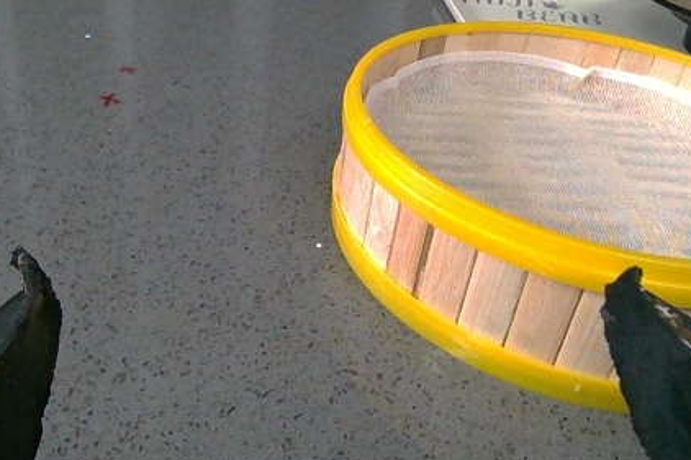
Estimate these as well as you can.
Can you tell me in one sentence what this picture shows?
A round wooden steamer-like basket with yellow rims and a mesh cloth inside sits on a speckled grey surface, with two dark gripper fingers at the edges of the view.
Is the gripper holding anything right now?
No, it doesn't appear to be holding anything.
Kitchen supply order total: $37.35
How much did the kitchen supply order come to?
$37.35
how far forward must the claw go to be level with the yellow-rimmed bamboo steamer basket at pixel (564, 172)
about 0.20 meters
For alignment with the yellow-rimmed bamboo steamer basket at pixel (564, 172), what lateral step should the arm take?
right by 0.14 meters
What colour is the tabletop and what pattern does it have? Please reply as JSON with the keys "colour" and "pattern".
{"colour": "grey", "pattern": "speckled"}
